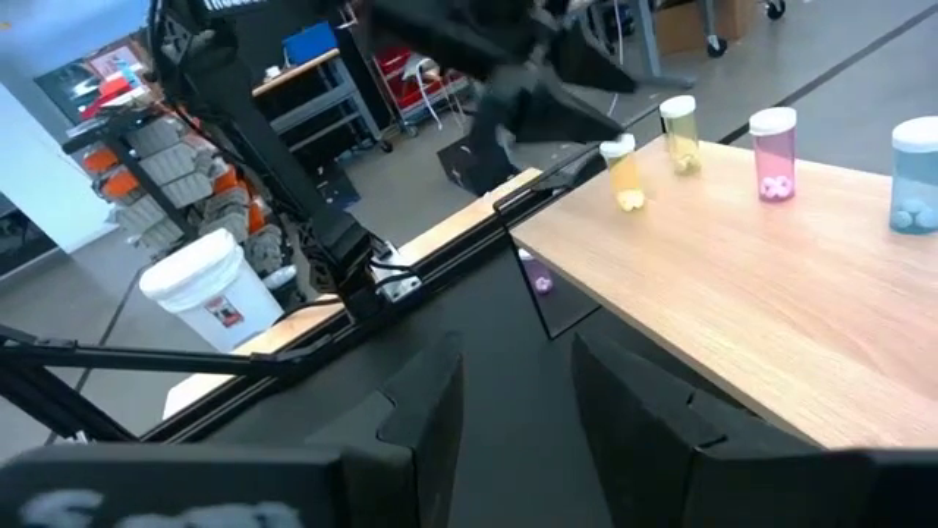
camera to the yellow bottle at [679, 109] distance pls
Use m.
0.383m
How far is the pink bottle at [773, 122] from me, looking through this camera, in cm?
30.9cm
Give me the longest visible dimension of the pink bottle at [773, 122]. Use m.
0.066m
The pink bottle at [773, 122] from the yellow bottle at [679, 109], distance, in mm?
86mm
